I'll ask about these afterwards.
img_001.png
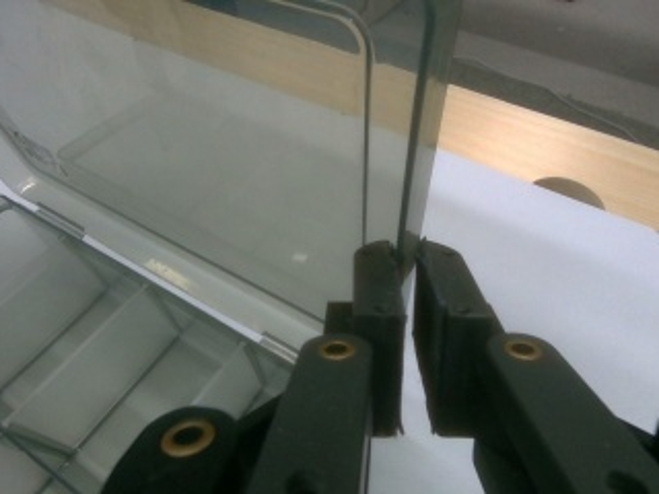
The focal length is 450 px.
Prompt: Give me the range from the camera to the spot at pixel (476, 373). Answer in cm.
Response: About 7.4 cm.

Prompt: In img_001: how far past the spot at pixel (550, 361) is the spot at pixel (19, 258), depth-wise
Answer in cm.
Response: About 16.6 cm.

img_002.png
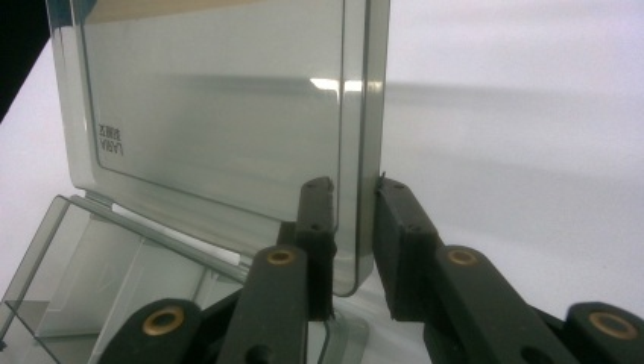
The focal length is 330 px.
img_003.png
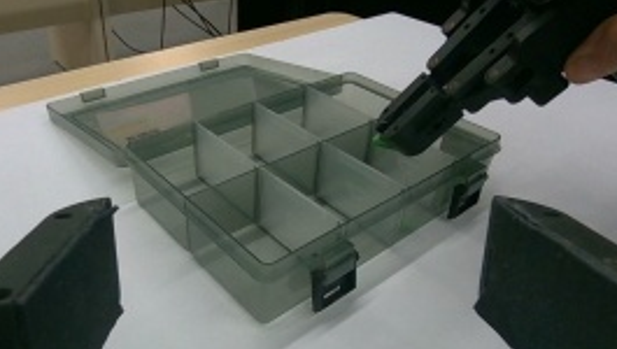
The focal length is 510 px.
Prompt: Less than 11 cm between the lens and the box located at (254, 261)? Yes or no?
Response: No.

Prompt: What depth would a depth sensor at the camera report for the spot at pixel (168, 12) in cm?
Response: About 211.8 cm.

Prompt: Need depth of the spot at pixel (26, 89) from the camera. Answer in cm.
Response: About 46.7 cm.

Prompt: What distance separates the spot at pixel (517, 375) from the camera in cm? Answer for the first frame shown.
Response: About 6.1 cm.

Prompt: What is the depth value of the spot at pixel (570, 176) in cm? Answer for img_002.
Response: About 11.4 cm.

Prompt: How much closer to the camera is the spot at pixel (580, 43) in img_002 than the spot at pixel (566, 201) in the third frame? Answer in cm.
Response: 23.0 cm.

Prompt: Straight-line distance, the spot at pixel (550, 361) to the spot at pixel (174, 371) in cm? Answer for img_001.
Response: About 17.2 cm.

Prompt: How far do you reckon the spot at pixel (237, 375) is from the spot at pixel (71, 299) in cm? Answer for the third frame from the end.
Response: About 9.8 cm.

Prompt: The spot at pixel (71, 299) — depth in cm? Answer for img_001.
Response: About 20.9 cm.

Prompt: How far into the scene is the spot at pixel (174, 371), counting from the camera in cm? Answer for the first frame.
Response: About 19.9 cm.

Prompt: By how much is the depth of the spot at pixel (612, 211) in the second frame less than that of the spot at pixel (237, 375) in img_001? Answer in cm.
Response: 5.8 cm.

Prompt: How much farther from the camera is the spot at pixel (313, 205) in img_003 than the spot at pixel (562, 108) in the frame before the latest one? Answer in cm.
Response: 13.2 cm.

